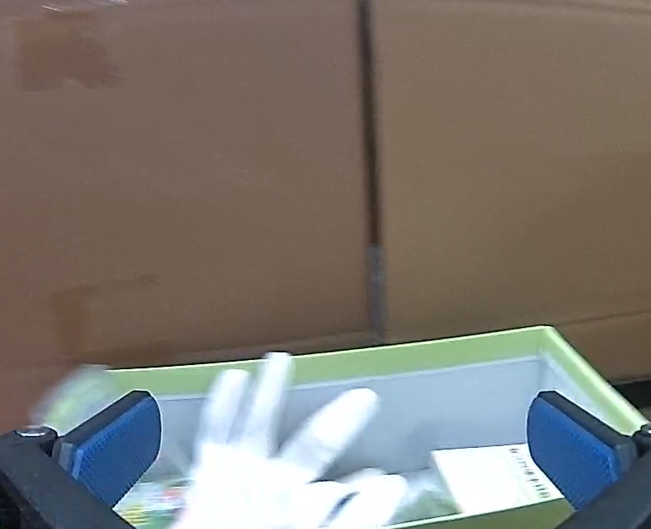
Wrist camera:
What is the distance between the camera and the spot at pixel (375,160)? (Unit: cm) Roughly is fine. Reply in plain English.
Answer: The distance from the camera to the spot at pixel (375,160) is 38 centimeters.
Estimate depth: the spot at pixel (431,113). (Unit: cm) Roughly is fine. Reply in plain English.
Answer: Seen from the camera, the spot at pixel (431,113) lies at a depth of 37 centimeters.
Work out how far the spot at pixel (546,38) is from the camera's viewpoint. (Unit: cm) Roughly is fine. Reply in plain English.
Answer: From the viewpoint of this photo, the spot at pixel (546,38) is 37 centimeters away.
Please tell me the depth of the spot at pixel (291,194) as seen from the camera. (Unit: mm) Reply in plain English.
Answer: Measured from the camera, the spot at pixel (291,194) is 373 millimeters away.
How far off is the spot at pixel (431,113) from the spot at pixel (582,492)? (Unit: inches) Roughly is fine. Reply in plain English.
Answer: The spot at pixel (431,113) lies at a distance from the spot at pixel (582,492) of about 12 inches.
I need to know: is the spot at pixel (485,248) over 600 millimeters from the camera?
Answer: no
